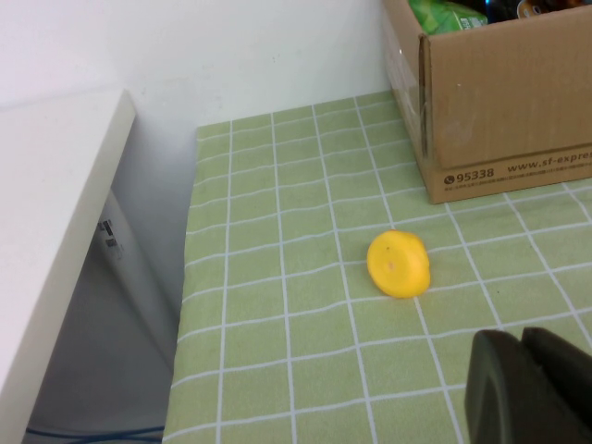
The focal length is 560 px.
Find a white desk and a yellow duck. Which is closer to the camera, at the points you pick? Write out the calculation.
White desk: at (55, 232), depth ≈ 47.2 cm
Yellow duck: at (398, 264), depth ≈ 40.9 cm
Depths: 40.9 < 47.2
Closer to the camera: yellow duck
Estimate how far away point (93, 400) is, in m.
0.936
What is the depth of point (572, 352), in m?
0.098
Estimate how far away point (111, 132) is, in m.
0.611
